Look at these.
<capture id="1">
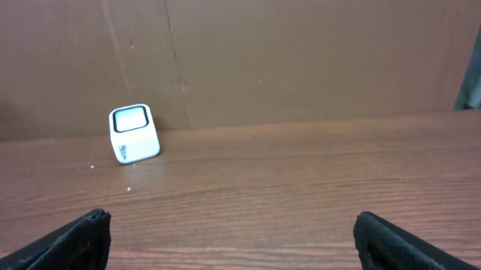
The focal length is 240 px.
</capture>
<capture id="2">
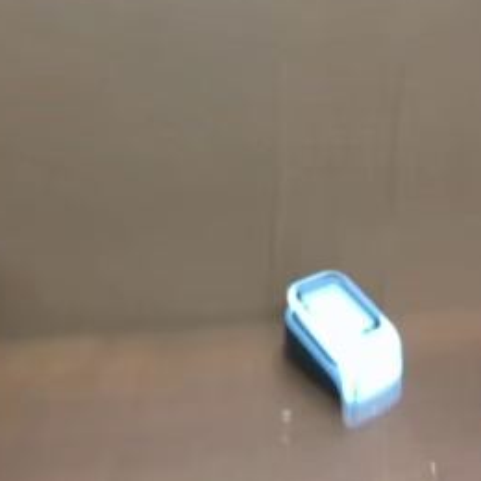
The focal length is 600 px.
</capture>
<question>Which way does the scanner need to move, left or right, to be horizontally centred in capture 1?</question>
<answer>Right</answer>
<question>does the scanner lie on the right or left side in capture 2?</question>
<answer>Right</answer>
